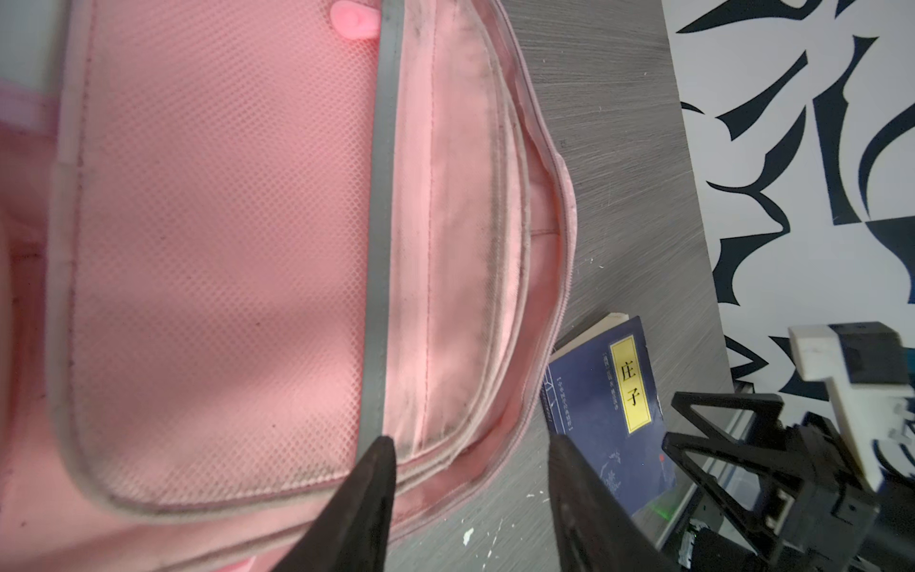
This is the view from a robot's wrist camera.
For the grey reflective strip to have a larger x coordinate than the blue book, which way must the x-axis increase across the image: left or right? left
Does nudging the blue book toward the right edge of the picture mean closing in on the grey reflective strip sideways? no
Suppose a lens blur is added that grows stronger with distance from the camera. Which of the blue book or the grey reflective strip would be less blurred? the grey reflective strip
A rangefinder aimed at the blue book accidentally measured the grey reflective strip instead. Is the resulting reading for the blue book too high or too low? too low
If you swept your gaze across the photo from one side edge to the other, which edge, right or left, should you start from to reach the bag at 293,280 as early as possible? left
